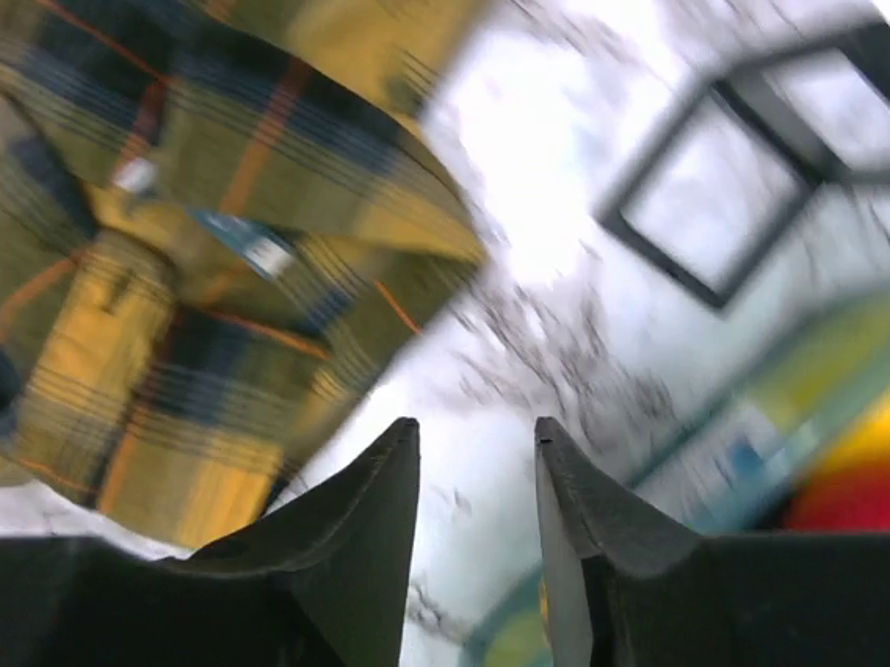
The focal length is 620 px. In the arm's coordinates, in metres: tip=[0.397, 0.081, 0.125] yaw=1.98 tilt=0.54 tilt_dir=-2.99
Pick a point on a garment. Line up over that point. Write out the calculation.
Garment: at (177, 367)
Spot straight below the gripper: (446, 312)
Offset right in the image ≈ -0.095 m
Offset up in the image ≈ -0.007 m
Image right, in the arm's axes = (cos(yaw), sin(yaw)) = (cos(1.98), sin(1.98)) = (-0.398, 0.917)
Image up, in the arm's axes = (-sin(yaw), cos(yaw)) = (-0.917, -0.398)
Move = offset right × image right + offset up × image up = -0.095 × (-0.398, 0.917) + (-0.007) × (-0.917, -0.398) = (0.044, -0.084) m
New position = tip + move = (0.397, 0.081) + (0.044, -0.084) = (0.441, -0.003) m
Distance to move = √(0.044² + (-0.084)²) = 0.095 m
Lined up to begin with (within 0.02 m)? 0.095 ≥ 0.02, so no
